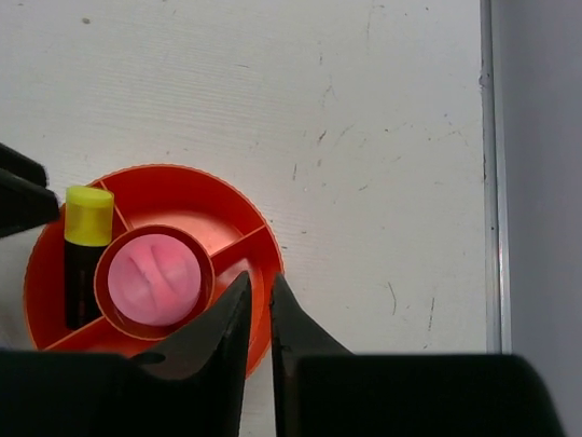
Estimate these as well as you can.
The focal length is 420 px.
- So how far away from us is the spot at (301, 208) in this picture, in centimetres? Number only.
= 37.1
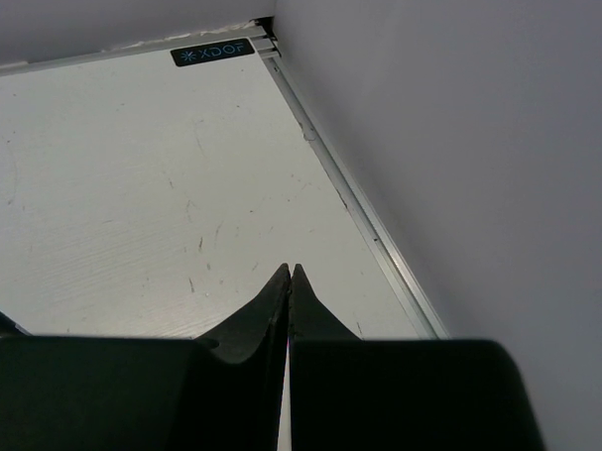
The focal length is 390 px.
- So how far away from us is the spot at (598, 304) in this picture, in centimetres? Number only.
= 26.7
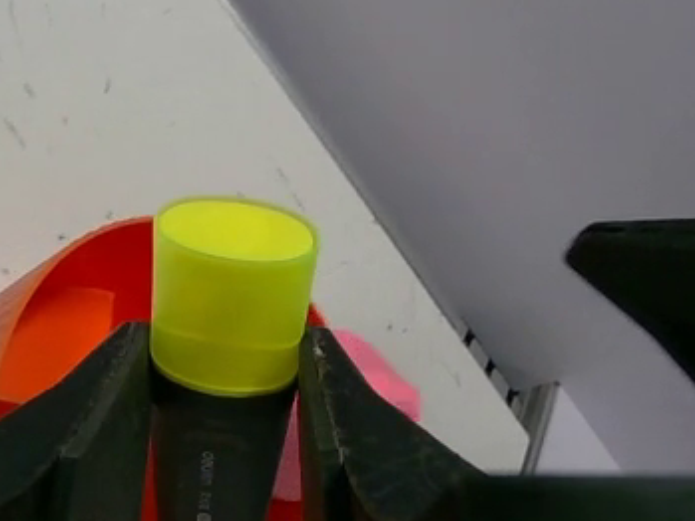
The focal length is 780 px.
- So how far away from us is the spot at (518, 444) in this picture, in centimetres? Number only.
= 56.6
